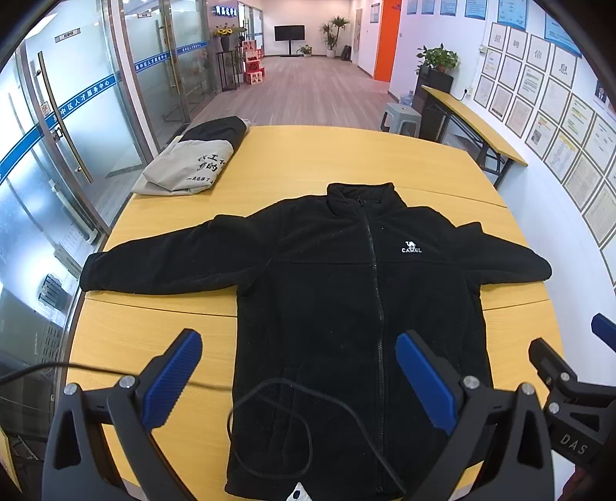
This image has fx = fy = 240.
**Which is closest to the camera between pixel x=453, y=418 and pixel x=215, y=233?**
pixel x=453, y=418

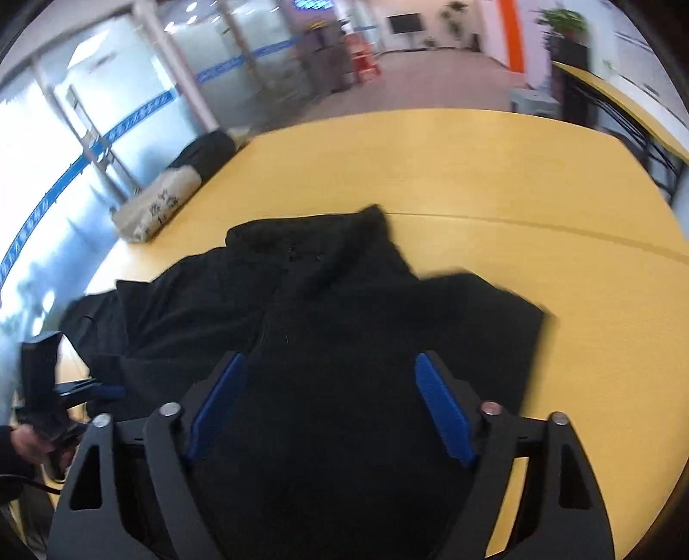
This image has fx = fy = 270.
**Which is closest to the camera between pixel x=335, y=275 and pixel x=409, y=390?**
pixel x=409, y=390

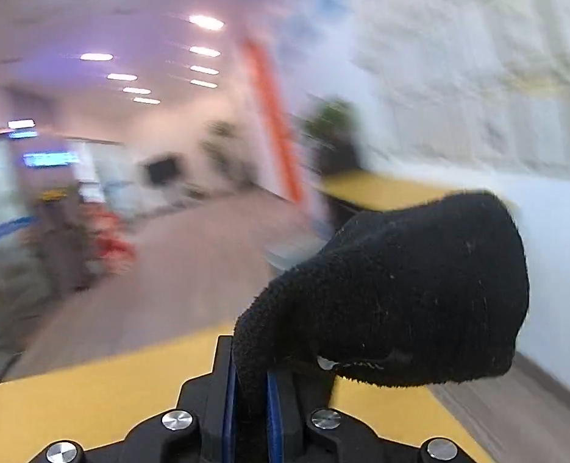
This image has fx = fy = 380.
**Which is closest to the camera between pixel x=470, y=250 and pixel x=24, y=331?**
pixel x=470, y=250

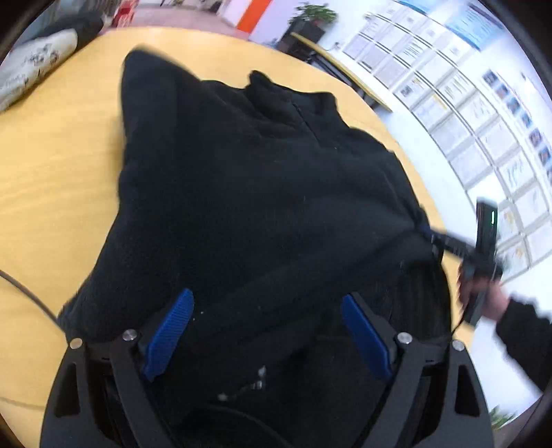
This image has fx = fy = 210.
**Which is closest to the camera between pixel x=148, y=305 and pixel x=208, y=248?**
pixel x=148, y=305

